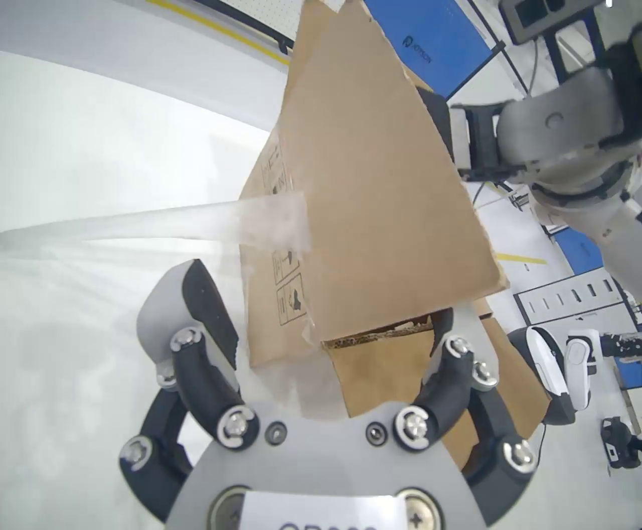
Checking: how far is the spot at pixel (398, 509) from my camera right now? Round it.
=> roughly 5 cm
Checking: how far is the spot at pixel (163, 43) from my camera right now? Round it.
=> roughly 123 cm
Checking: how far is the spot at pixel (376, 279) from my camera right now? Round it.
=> roughly 12 cm
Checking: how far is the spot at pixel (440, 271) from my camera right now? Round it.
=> roughly 10 cm
